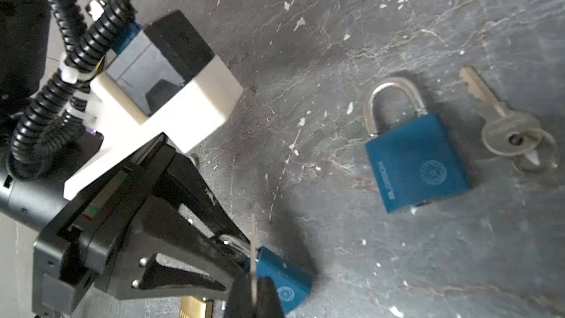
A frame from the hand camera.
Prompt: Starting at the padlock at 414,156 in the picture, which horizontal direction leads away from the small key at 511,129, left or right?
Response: left

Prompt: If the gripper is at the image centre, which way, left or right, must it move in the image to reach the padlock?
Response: right

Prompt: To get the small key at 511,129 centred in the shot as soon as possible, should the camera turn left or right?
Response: right

